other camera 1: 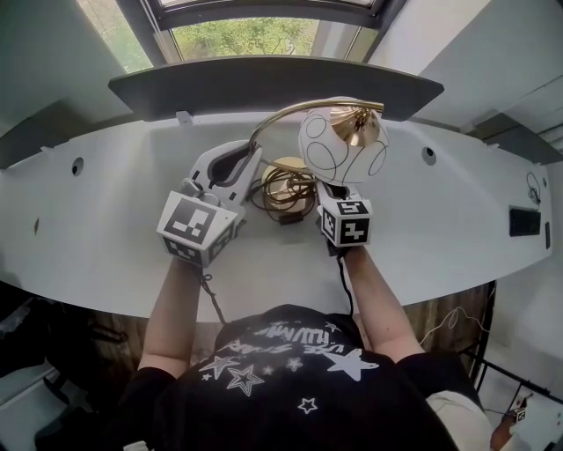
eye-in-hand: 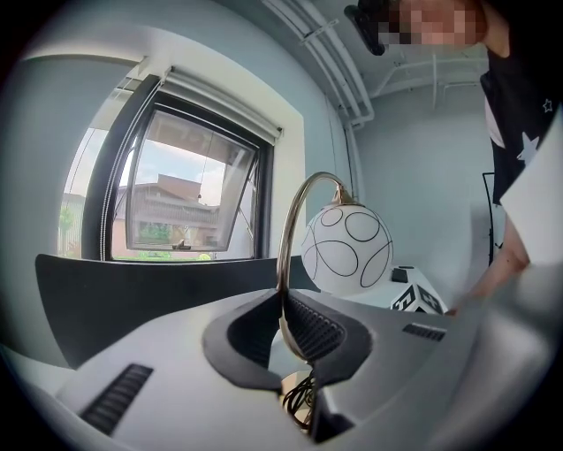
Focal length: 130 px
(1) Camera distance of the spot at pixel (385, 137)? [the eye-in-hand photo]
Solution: 1.4m.
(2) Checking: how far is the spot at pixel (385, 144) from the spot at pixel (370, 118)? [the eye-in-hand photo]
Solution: 0.4m.
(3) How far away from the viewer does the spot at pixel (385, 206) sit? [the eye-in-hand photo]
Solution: 1.4m.
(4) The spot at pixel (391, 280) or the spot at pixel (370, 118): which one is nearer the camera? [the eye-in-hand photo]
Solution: The spot at pixel (391, 280).
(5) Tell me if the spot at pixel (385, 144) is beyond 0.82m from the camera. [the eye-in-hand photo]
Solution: Yes.
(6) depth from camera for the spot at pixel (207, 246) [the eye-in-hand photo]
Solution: 0.8m.
